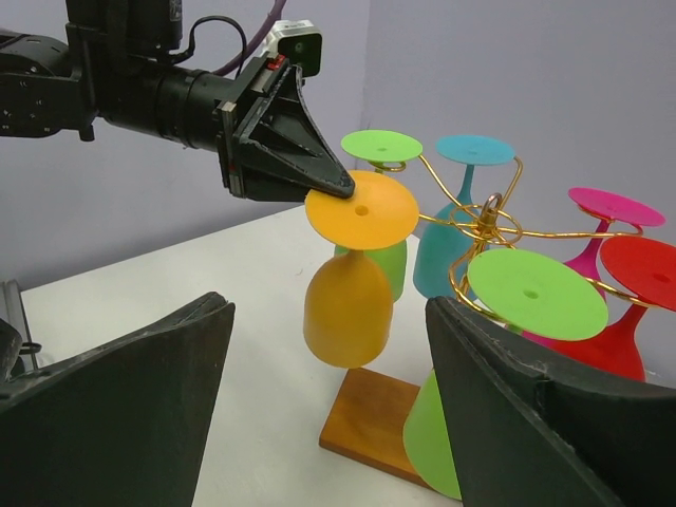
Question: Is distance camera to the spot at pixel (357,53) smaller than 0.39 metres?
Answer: no

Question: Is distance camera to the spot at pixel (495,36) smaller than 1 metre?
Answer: yes

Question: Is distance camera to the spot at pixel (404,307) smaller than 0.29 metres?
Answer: no

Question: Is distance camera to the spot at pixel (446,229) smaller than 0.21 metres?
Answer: no

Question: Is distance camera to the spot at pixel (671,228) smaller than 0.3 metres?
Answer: no

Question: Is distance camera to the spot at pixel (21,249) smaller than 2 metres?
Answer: yes

